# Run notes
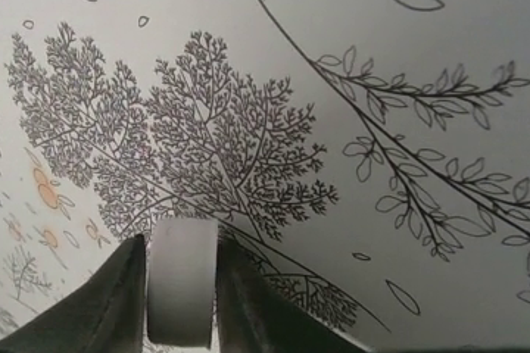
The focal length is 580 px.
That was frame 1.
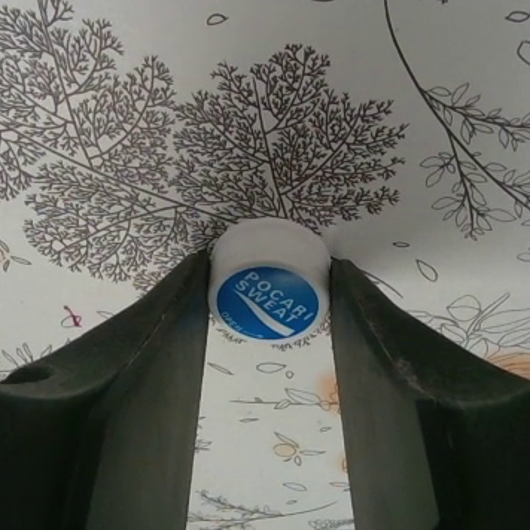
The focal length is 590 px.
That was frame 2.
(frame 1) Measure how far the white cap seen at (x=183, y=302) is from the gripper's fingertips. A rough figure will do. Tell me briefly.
Around 0.02 metres to the white cap seen at (x=183, y=302).
